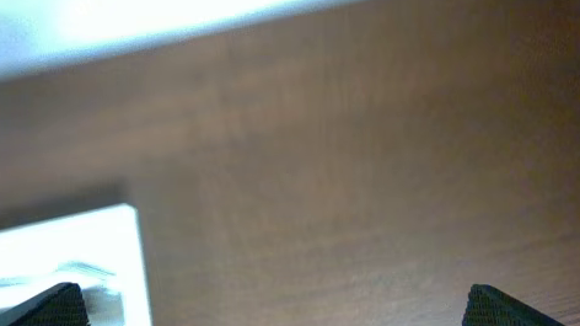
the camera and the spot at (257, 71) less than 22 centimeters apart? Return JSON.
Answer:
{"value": false}
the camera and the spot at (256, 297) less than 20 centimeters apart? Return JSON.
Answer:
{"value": false}
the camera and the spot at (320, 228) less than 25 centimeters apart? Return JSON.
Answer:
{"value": false}
